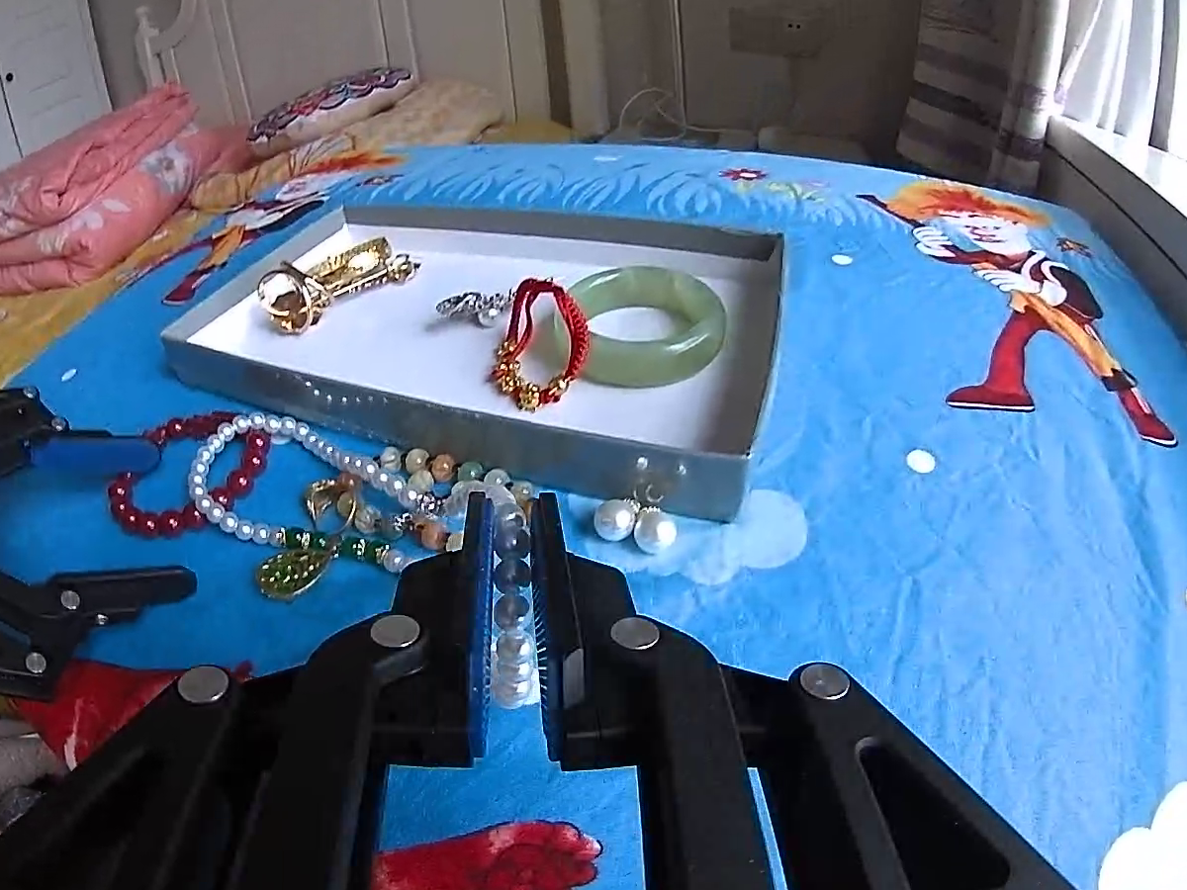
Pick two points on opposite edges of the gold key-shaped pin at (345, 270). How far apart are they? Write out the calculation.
Real span ≈ 8.3 cm
Edge pixels: (265, 311), (391, 248)
Span in pixels = √((391 - 265)² + (311 - 248)²) = 141 px
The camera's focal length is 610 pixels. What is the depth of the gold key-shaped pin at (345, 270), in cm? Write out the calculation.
Depth = focal length × real span / span in pixels = 610 × 8.3 / 141 = 35.9 cm
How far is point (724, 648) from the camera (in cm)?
15.4
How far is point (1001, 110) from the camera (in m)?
0.562
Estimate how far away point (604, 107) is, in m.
1.168
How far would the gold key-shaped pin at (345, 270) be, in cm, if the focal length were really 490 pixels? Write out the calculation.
Depth = focal length × real span / span in pixels = 490 × 8.3 / 141 = 28.8 cm
